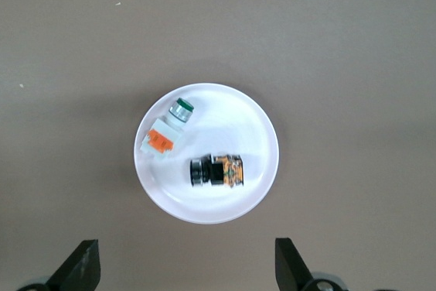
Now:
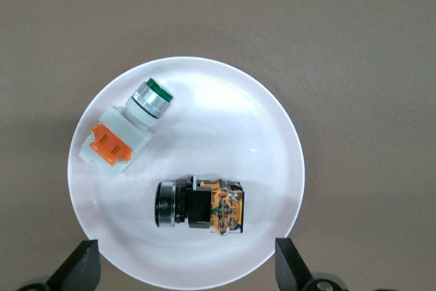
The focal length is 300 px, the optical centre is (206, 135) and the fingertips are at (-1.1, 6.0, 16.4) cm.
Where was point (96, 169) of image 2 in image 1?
[151, 156]
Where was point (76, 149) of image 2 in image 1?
[138, 145]
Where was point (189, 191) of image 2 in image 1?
[209, 164]
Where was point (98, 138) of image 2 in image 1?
[152, 138]
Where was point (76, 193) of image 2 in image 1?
[140, 171]
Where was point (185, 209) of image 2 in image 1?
[208, 174]
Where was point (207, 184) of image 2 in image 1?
[220, 158]
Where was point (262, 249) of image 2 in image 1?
[255, 195]
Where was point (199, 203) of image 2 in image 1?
[216, 170]
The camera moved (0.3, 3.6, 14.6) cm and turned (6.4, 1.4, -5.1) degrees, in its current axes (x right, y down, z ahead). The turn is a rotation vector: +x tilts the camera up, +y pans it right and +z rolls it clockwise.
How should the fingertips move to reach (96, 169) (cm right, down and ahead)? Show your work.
In image 1: (151, 156)
Lens distortion: small
With the camera's turn undone = (151, 156) rotated by (-6.4, -1.4, 5.1) degrees = (139, 185)
Parallax in x = 139 - 96 = 43 px
Pixels from centre = 139 - 206 = -67 px
Depth = (focal length * move right - pixels from centre * move ahead) / parallax = (300 * 0.3 - (-67) * 14.6) / 43 = (90 - (-978.2)) / 43 = 1068.2 / 43 = 24.8 cm
Right of the camera = (x - centre x) * depth / focal length = (96 - 206) * 24.8 / 300 = -9.1 cm
Down from the camera = (y - centre y) * depth / focal length = (169 - 135) * 24.8 / 300 = 2.8 cm
From the fingertips = (right, down, depth) - fingertips = (-9.1, 2.8, 24.8) - (-1.1, 6.0, 16.4) = (-8.0, -3.2, 8.4) cm
Between the fingers? no
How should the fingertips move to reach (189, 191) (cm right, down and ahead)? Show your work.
In image 1: (209, 164)
Lens distortion: small
With the camera's turn undone = (209, 164) rotated by (-6.4, -1.4, 5.1) degrees = (198, 198)
Parallax in x = 198 - 189 = 9 px, too small to triangulate
Estimated depth ~ 22.4 cm
Right of the camera = (x - centre x) * depth / focal length = (189 - 206) * 22.4 / 300 = -1.3 cm
Down from the camera = (y - centre y) * depth / focal length = (191 - 135) * 22.4 / 300 = 4.2 cm
From the fingertips = (right, down, depth) - fingertips = (-1.3, 4.2, 22.4) - (-1.1, 6.0, 16.4) = (-0.2, -1.8, 6.0) cm
Between the fingers? no
